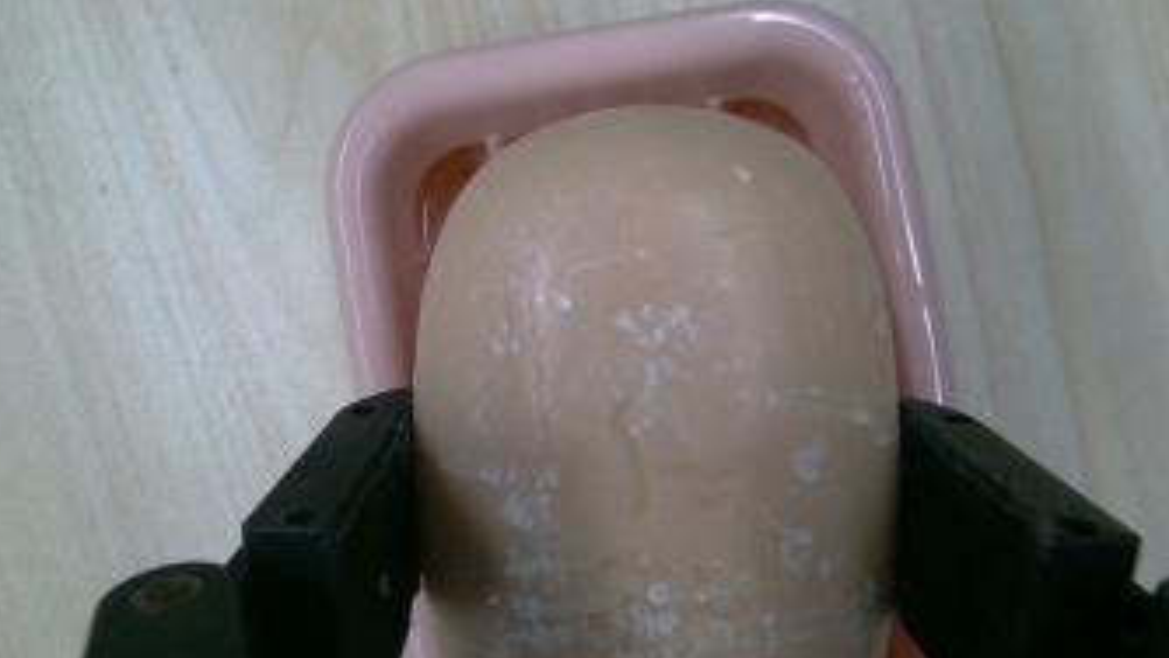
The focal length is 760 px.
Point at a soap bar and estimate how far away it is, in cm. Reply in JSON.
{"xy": [659, 383], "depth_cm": 7.1}
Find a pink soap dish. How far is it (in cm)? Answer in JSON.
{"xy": [761, 61], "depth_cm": 11.1}
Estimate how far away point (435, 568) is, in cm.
8.3
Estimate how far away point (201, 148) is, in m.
0.14
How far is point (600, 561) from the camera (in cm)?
7.1
